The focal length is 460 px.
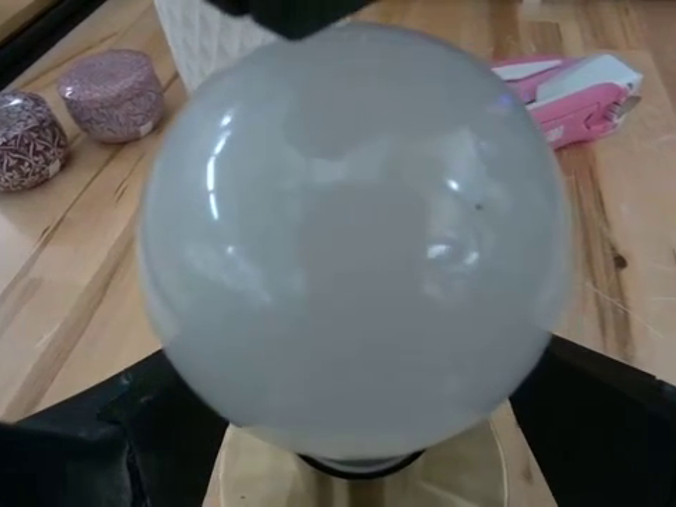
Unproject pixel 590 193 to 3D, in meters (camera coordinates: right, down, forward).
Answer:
(0.135, -0.032, 0.251)

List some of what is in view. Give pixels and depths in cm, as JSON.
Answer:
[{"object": "lightbulb", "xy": [351, 241], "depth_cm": 6.0}]

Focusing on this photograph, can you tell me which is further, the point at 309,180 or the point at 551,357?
the point at 551,357

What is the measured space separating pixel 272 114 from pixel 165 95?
31.2 cm

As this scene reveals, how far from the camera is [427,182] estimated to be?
0.203 ft

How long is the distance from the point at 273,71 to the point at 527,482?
0.537ft

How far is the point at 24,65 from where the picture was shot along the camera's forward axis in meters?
0.377

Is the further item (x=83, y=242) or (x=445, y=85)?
(x=83, y=242)

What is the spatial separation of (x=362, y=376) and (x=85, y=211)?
0.828 ft

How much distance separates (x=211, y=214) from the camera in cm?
6.2

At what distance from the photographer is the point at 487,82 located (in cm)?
7.1

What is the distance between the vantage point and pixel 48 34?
1.337ft

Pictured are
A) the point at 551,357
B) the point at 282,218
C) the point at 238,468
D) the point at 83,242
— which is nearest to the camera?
the point at 282,218

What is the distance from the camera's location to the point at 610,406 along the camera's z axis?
0.232 ft

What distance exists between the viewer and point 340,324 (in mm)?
61

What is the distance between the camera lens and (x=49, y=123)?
0.266 metres

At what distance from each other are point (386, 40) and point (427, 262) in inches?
1.34

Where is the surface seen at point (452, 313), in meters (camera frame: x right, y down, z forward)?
(0.015, 0.008, 0.063)
